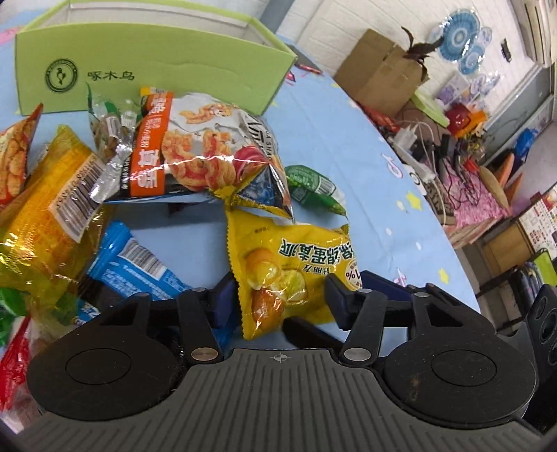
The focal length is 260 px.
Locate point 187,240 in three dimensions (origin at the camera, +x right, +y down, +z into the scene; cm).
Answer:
(-6.7, 1.5, 17.0)

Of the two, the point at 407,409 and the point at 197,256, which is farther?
the point at 197,256

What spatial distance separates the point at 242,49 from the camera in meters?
0.205

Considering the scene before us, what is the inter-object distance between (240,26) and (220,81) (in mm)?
169

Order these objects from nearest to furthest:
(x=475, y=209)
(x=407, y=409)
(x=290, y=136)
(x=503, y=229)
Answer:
(x=407, y=409), (x=290, y=136), (x=475, y=209), (x=503, y=229)

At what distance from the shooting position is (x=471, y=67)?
0.973 metres

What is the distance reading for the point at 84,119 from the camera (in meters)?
0.176

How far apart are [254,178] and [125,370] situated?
11.5 centimetres

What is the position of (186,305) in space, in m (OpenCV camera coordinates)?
(-0.036, 0.032, 0.086)

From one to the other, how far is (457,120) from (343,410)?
5.628ft

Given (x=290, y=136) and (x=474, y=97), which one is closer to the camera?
(x=290, y=136)

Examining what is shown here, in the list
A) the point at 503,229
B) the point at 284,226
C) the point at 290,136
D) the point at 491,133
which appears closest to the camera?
the point at 284,226

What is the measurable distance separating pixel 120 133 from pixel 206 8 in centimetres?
28.2

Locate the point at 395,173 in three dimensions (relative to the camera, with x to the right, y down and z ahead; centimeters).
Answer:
(18.9, -7.6, 40.8)

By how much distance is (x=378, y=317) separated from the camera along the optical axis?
0.080 meters

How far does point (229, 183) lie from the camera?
13.7 centimetres

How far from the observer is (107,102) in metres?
0.127

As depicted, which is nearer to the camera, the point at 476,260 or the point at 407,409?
the point at 407,409

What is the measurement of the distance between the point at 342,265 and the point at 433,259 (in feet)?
0.795

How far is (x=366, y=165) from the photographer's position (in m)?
0.366

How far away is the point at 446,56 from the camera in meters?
0.881

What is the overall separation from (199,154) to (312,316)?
0.110 meters

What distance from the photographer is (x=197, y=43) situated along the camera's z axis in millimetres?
182
